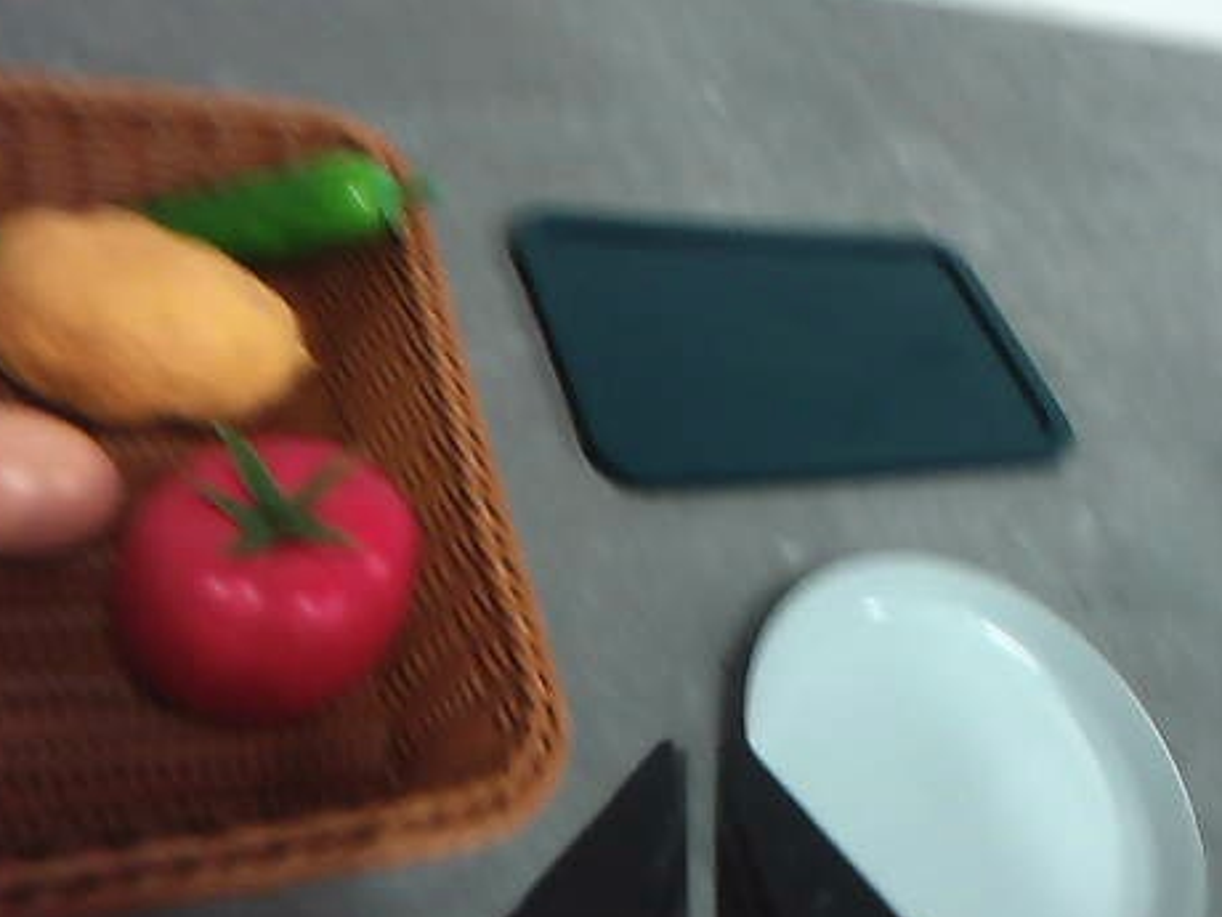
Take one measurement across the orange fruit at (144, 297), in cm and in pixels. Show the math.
Actual size ≈ 6.6 cm
Endpoints: (144, 216), (144, 423)
Size in pixels = 423 - 216 = 207 px
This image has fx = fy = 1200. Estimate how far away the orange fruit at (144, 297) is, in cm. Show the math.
Distance = focal length × actual size / size in pixels = 1200 × 6.6 / 207 = 38.3 cm
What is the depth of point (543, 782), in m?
0.324
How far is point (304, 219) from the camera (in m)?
0.418
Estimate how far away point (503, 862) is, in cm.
37.0
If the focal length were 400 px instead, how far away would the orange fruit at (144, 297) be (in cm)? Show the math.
Distance = focal length × actual size / size in pixels = 400 × 6.6 / 207 = 12.8 cm
